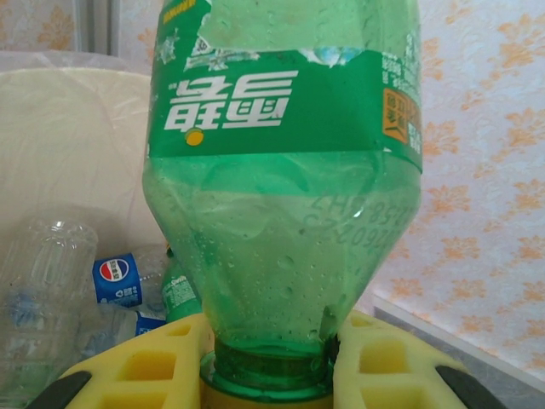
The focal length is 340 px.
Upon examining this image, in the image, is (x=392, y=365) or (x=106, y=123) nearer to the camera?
(x=392, y=365)

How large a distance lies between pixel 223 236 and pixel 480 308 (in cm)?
63.2

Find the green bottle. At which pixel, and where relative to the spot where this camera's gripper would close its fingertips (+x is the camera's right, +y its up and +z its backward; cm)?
[281, 214], offset (0.1, 3.3, 3.0)

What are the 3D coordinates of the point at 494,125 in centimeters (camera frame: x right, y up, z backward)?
(25.0, 8.8, -36.7)

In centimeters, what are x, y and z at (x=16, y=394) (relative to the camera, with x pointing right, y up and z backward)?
(-18.0, -13.5, -23.8)

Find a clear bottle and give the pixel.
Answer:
[42, 263]

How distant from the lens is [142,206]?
1.138 feet

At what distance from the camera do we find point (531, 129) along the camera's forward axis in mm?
358

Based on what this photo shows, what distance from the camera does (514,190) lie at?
1.336 feet

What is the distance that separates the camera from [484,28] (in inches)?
12.40

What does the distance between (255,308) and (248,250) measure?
1.2cm

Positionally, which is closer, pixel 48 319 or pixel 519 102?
pixel 48 319

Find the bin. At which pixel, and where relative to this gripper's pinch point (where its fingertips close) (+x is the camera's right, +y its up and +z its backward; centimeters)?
[68, 145], offset (-16.1, 8.3, -17.2)

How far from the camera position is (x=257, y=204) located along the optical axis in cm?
6.3

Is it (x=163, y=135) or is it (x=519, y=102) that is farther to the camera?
(x=519, y=102)

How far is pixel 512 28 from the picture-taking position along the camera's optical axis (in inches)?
12.15

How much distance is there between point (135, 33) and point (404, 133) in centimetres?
45.7

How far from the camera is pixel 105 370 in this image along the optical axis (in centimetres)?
6.5

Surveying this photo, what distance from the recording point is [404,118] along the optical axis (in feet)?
0.223
